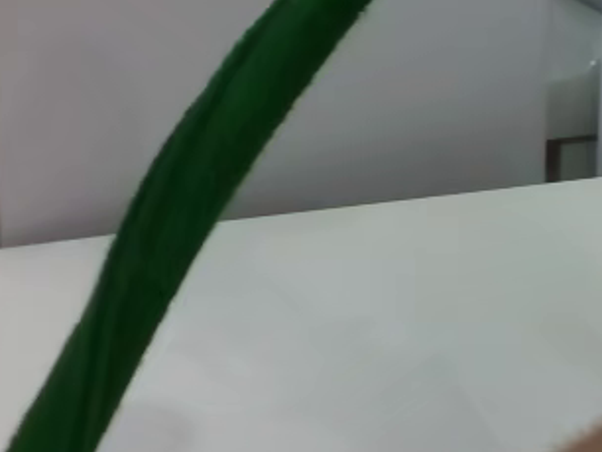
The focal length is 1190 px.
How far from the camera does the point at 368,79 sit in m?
0.81

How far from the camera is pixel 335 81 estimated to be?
2.647ft

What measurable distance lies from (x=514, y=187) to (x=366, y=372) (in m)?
0.32

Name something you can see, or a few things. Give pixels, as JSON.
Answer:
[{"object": "handle", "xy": [195, 187]}]

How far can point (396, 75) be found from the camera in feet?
2.68

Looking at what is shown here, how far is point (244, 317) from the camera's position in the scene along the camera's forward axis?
663 millimetres

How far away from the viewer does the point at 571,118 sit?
913mm

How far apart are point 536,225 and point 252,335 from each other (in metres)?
0.21

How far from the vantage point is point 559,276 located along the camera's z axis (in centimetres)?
69.1

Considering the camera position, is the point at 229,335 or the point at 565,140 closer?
the point at 229,335

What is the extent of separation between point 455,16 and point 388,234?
0.17m

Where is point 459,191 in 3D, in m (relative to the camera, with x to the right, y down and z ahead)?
(0.116, -0.025, 0.866)

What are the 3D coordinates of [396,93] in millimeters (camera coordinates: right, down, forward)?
(66, -92, 821)

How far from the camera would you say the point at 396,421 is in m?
0.56

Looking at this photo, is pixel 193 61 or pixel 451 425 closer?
pixel 451 425

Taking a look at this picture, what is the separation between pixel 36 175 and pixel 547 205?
33.4 centimetres

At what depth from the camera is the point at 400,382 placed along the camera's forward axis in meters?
0.59
